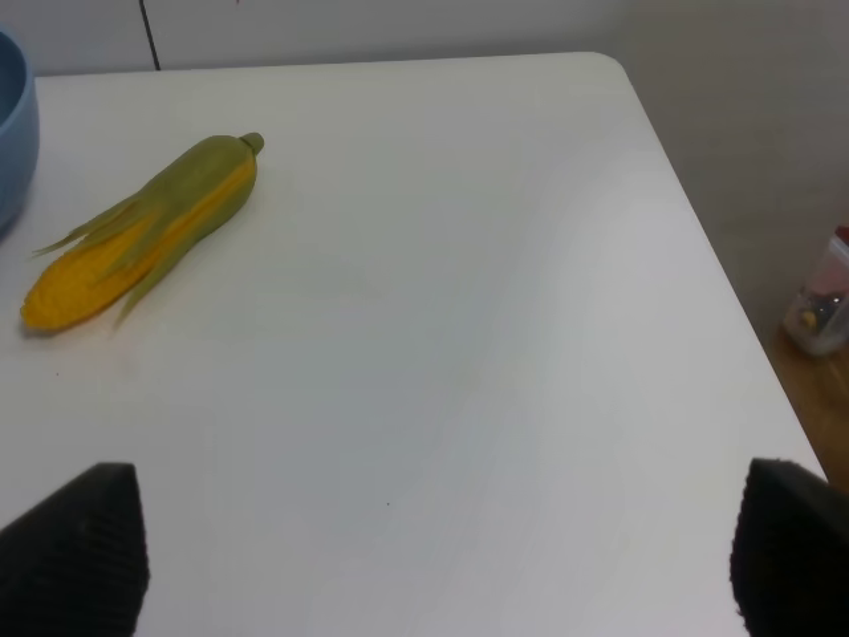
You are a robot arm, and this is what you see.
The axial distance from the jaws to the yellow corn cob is 363 millimetres.
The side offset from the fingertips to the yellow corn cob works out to 177 millimetres left.
